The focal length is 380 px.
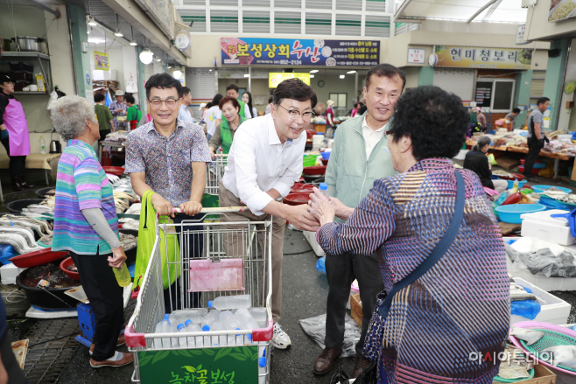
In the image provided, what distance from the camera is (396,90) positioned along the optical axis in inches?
98.7

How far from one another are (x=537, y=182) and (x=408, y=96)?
1020cm

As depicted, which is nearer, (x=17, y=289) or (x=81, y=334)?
(x=81, y=334)

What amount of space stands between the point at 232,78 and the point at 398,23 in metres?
10.3

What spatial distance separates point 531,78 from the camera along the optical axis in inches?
813

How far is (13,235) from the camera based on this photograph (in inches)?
162

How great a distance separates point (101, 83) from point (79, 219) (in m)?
14.6

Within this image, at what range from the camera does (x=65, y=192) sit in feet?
7.66

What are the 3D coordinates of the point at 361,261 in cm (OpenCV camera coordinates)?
(48, 45, 244)

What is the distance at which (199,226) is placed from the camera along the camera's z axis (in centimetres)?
291

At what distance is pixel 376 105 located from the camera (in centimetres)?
250

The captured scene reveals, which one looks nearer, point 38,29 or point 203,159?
point 203,159

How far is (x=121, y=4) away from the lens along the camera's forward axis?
7008 millimetres

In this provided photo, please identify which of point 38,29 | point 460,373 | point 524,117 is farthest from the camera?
point 524,117

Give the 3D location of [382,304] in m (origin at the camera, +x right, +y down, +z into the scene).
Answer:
(0.38, 0.45, 1.51)

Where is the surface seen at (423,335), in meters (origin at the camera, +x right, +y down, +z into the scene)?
(0.48, 0.51, 1.35)

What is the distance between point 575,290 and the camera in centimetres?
395

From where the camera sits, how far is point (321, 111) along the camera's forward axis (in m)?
20.0

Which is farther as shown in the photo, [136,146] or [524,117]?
[524,117]

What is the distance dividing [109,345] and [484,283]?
8.23 ft

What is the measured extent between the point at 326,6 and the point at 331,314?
22493 mm

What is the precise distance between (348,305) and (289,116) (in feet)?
6.61

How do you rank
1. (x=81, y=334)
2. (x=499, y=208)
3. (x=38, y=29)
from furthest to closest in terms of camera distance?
1. (x=38, y=29)
2. (x=499, y=208)
3. (x=81, y=334)
